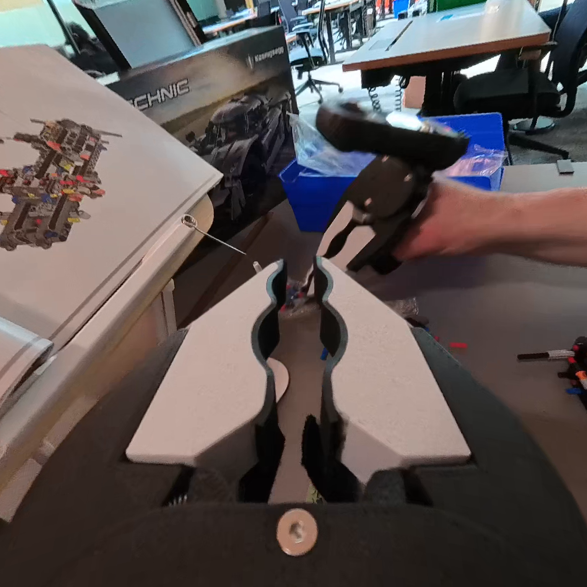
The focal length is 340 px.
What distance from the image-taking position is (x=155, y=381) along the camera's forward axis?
7.9 centimetres

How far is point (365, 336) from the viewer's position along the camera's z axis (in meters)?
0.09

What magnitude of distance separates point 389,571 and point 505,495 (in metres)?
0.03

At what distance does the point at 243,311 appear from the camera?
0.10 meters

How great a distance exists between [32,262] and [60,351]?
0.06 meters

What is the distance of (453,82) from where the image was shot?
6.409 feet

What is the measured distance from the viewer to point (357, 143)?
242mm

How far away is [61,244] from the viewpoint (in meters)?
0.22

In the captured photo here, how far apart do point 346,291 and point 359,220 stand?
231 mm

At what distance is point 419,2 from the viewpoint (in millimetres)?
2479

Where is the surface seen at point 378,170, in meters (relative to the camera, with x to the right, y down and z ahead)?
(0.077, -0.112, 0.305)

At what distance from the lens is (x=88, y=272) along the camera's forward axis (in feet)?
0.71

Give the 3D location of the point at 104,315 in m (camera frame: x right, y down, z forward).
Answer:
(-0.110, 0.013, 0.198)

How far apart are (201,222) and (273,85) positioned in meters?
0.38

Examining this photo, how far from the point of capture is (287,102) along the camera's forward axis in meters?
0.59

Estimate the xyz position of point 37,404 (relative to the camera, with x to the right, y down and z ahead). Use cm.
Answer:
(-12.1, 5.2, 16.1)

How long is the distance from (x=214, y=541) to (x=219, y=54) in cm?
57.4

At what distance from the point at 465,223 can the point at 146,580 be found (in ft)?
1.03
